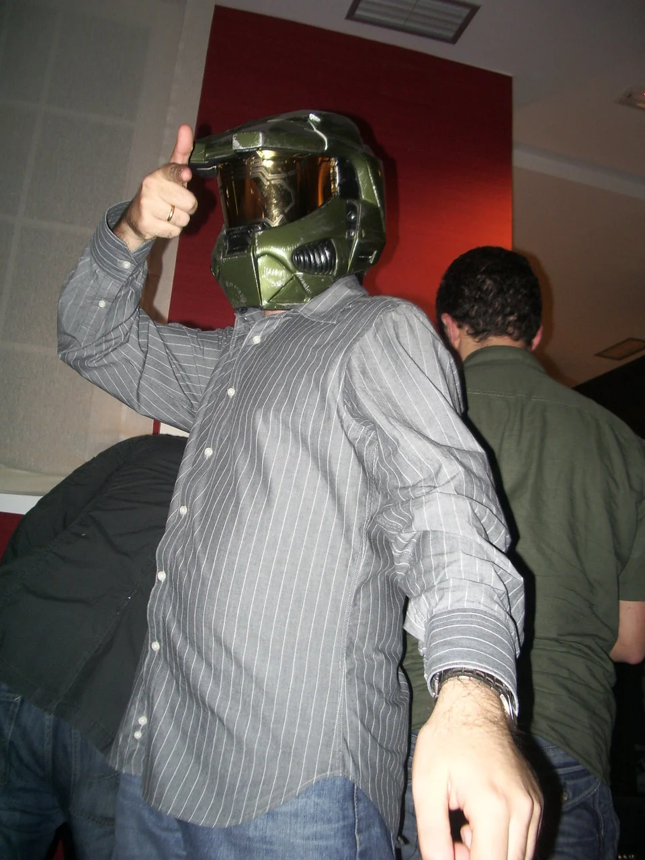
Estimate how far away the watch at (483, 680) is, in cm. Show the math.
Edges: (431, 678), (517, 702)
True size ≈ 7.0 cm
Size in pixels = √((517 − 431)² + (702 − 678)²) = 89 px
Focal length ≈ 870 px
Distance from the camera = focal length × true size ÷ size in pixels = 870 × 7.0 ÷ 89 = 68.4 cm
